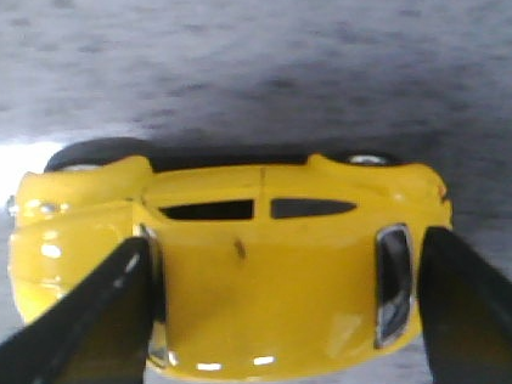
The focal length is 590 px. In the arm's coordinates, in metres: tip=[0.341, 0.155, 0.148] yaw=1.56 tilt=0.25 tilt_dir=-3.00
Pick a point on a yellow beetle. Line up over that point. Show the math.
Yellow beetle: at (286, 257)
Where the gripper would land: (295, 277)
Gap right in the image ≈ -0.001 m
Gap up in the image ≈ 0.007 m
Image right, in the arm's axes = (cos(yaw), sin(yaw)) = (cos(1.56), sin(1.56)) = (0.011, 1.000)
Image up, in the arm's axes = (-sin(yaw), cos(yaw)) = (-1.000, 0.011)
Move = gap right × image right + gap up × image up = -0.001 × (0.011, 1.000) + 0.007 × (-1.000, 0.011) = (-0.007, -0.001) m
Goal = tip + move = (0.341, 0.155) + (-0.007, -0.001) = (0.334, 0.154) m
Distance to move = √((-0.007)² + (-0.001)²) = 0.007 m
Lined up already (within 0.02 m)? 0.007 < 0.02, so yes
